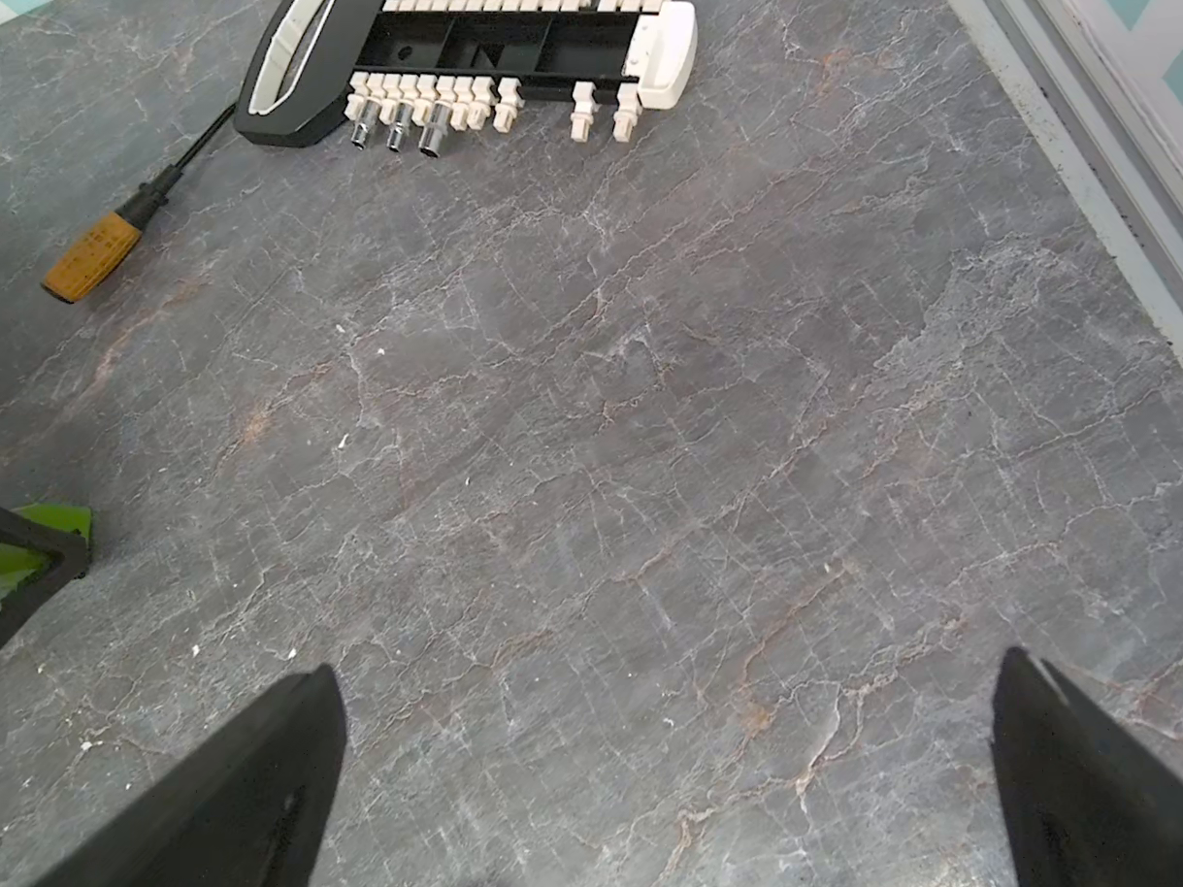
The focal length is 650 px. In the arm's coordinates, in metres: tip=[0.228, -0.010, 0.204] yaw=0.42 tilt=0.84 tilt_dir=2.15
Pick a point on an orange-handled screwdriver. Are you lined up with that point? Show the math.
Orange-handled screwdriver: pixel (103, 254)
Where the gripper would land if it went straight down: (728, 660)
Error right in the image ≈ -0.358 m
Error up in the image ≈ 0.198 m
Image right, in the arm's axes = (cos(yaw), sin(yaw)) = (cos(0.42), sin(0.42)) = (0.913, 0.408)
Image up, in the arm's axes = (-sin(yaw), cos(yaw)) = (-0.408, 0.913)
Move = error right × image right + error up × image up = -0.358 × (0.913, 0.408) + 0.198 × (-0.408, 0.913) = (-0.408, 0.035) m
Target = tip + move = (0.228, -0.010) + (-0.408, 0.035) = (-0.180, 0.025) m
Distance to move = √((-0.408)² + 0.035²) = 0.409 m
Lined up (within 0.02 m)? 0.409 ≥ 0.02, so no
